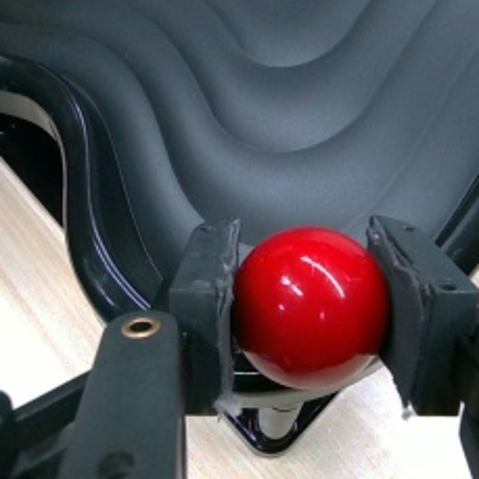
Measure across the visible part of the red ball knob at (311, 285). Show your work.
Physical span ≈ 2.8 cm
Opposite edges: (311, 226), (311, 377)
Span in the image = 377 - 226 = 151 px
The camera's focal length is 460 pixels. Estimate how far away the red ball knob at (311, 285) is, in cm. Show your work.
Distance from the camera = focal length * physical span / span in the image = 460 * 2.8 / 151 = 8.5 cm
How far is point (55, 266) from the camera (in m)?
0.249
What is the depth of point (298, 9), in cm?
18.6
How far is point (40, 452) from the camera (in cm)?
6.1
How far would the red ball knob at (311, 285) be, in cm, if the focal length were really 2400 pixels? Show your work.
Distance from the camera = focal length * physical span / span in the image = 2400 * 2.8 / 151 = 44.5 cm
